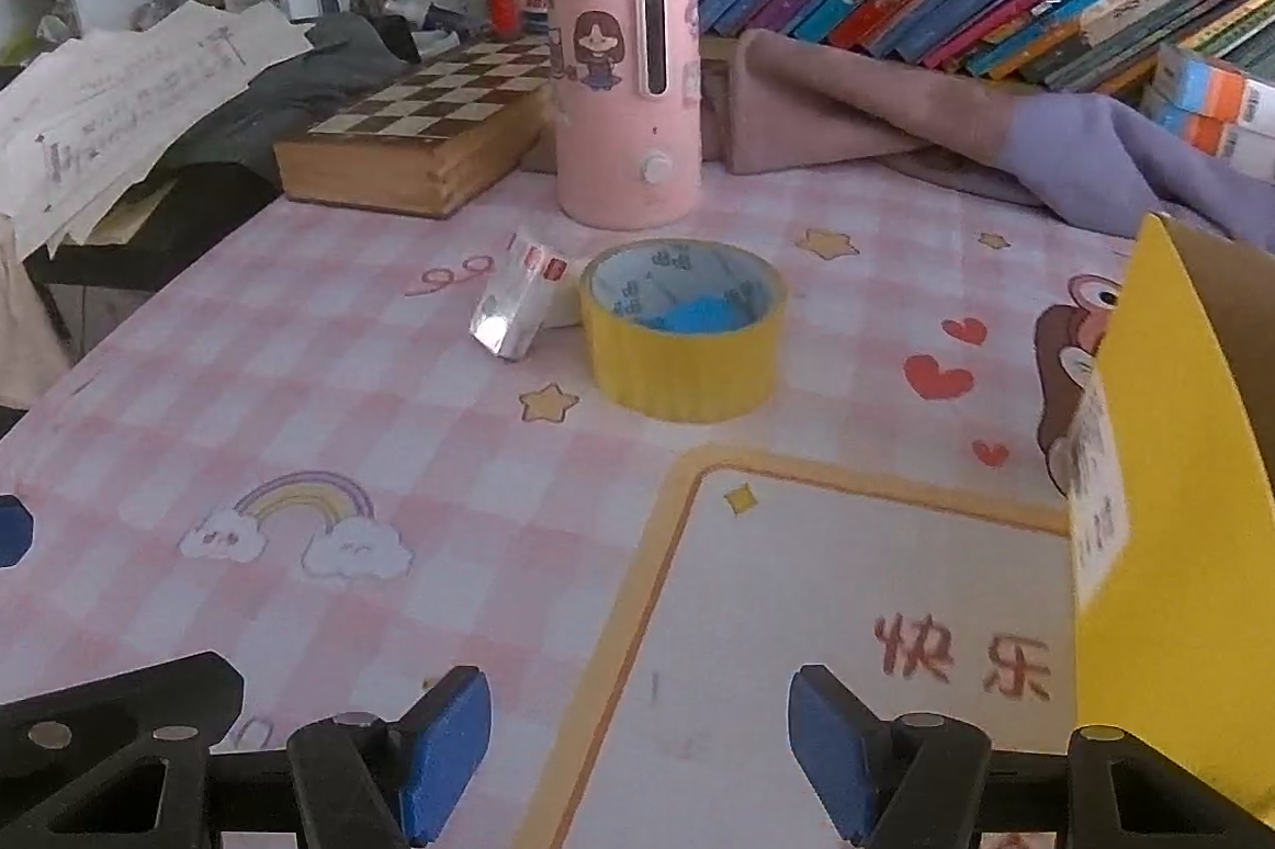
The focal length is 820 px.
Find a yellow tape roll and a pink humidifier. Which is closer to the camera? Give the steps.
Yellow tape roll: at (658, 373), depth ≈ 33.2 cm
Pink humidifier: at (621, 32), depth ≈ 37.7 cm
Compare the depths: 33.2 < 37.7
Closer: yellow tape roll
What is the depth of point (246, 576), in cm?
29.4
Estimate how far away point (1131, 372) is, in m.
0.25
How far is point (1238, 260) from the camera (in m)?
0.23
